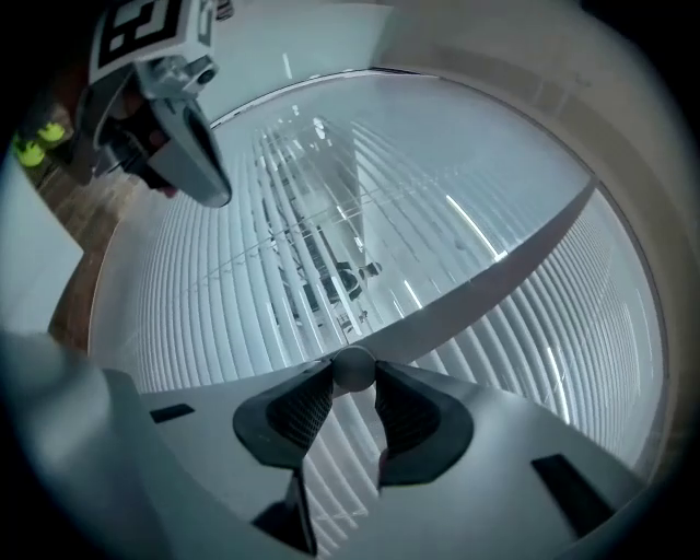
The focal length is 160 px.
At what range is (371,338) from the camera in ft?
0.400

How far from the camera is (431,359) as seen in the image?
0.121 metres

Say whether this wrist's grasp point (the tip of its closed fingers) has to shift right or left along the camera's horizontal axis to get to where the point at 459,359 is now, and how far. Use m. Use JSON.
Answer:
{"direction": "right", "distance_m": 0.100}

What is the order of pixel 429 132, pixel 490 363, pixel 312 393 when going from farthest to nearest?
pixel 429 132 > pixel 490 363 > pixel 312 393

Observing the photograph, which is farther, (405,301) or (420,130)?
(420,130)

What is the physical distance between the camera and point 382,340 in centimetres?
12.0

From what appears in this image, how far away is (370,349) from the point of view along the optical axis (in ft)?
0.390

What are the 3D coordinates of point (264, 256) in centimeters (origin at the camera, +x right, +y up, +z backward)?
(-10.6, 2.6, -18.7)

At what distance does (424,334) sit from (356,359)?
0.056 metres

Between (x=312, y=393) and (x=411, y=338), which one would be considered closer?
(x=312, y=393)

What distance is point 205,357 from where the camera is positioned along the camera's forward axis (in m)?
0.147

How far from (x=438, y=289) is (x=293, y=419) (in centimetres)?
14.8

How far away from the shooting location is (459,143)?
0.238 metres

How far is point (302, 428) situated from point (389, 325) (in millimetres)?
90

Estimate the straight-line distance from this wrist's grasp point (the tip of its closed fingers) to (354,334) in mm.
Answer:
34

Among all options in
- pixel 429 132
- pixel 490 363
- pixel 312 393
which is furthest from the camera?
pixel 429 132

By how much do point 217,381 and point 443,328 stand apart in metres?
0.232

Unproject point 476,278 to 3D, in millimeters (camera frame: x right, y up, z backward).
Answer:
(111, -1, -126)

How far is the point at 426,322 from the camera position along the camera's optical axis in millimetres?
120

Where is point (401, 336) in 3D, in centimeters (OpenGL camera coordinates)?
(3.9, -4.5, -11.9)

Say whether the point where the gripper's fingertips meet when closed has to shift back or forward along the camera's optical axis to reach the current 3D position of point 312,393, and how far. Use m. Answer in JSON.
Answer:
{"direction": "back", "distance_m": 0.026}

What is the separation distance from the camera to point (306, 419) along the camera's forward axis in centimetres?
7.4

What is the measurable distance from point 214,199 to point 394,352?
0.207 meters

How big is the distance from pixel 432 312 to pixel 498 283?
2.85 inches

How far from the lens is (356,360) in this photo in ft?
0.356

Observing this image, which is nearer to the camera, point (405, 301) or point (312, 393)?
point (312, 393)

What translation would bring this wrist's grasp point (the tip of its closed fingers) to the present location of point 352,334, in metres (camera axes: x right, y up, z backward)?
(0.008, 0.004, -0.032)
